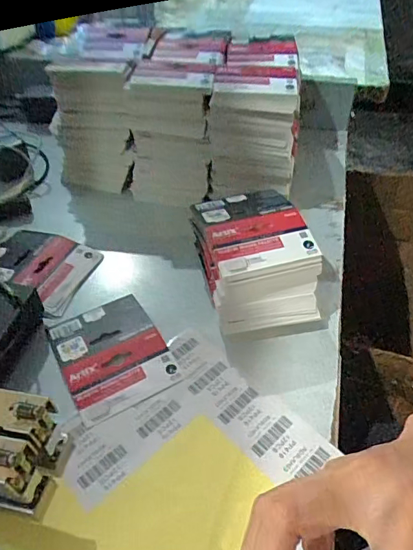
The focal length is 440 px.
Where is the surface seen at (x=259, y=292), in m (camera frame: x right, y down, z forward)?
(0.051, 0.017, 0.429)

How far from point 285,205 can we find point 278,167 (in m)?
0.105

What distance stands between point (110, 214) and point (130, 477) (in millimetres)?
375

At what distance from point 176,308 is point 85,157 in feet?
0.923

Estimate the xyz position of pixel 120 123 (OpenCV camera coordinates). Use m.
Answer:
(-0.114, -0.202, 0.587)

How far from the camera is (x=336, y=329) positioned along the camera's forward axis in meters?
0.458

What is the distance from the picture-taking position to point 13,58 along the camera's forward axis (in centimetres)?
84.8

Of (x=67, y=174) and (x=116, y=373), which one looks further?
(x=67, y=174)

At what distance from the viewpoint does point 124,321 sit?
46.3cm

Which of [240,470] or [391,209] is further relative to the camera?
[391,209]

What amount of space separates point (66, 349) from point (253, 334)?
0.617ft

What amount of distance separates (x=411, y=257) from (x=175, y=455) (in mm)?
780

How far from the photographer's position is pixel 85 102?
22.25 inches

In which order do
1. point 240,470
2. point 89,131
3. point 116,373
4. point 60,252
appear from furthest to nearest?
1. point 89,131
2. point 60,252
3. point 116,373
4. point 240,470

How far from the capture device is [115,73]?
0.561m

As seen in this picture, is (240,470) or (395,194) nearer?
(240,470)

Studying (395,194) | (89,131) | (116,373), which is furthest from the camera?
(395,194)

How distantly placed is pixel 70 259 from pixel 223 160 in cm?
22.8

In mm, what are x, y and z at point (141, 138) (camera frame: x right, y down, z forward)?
(-87, -183, 591)

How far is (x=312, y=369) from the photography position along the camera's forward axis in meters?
0.430

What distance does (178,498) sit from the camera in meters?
0.345

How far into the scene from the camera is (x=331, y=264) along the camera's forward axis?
0.523 meters

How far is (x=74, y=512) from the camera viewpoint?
337 millimetres
